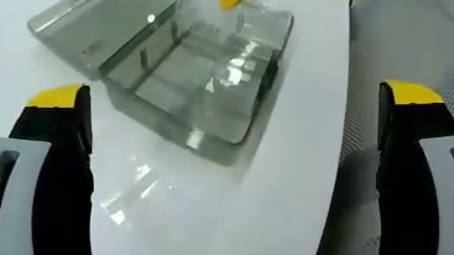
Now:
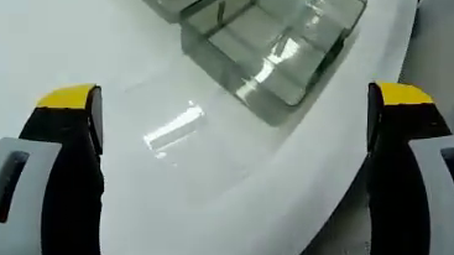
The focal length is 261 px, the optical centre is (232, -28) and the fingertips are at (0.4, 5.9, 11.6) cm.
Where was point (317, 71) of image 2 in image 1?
[256, 100]
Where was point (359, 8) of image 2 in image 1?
[286, 25]
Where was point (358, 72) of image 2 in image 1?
[301, 91]
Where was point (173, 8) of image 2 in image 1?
[92, 64]
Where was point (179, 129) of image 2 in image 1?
[131, 190]
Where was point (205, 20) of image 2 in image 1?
[129, 71]
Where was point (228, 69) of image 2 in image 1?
[162, 119]
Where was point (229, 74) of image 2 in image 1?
[165, 123]
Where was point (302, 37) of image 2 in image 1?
[234, 69]
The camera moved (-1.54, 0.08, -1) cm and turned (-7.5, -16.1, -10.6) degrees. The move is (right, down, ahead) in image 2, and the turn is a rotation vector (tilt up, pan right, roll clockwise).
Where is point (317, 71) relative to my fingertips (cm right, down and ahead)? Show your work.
Match in image 1: (256, 100)
Lens distortion: too large to triangulate
Depth by eye ≈ 19.6 cm
Right of the camera ≈ 7.0 cm
Down from the camera ≈ 8.1 cm
From the fingertips = (right, down, depth) - fingertips = (7.0, 8.1, 19.6) - (0.4, 5.9, 11.6) = (6.6, 2.2, 8.0) cm
Would the fingertips close on that exact spot? no
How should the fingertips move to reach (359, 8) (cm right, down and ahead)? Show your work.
Match in image 1: (286, 25)
Lens distortion: too large to triangulate
Depth by eye ≈ 25.2 cm
Right of the camera ≈ 13.4 cm
Down from the camera ≈ 3.7 cm
From the fingertips = (right, down, depth) - fingertips = (13.4, 3.7, 25.2) - (0.4, 5.9, 11.6) = (13.0, -2.2, 13.6) cm
Would the fingertips close on that exact spot? no
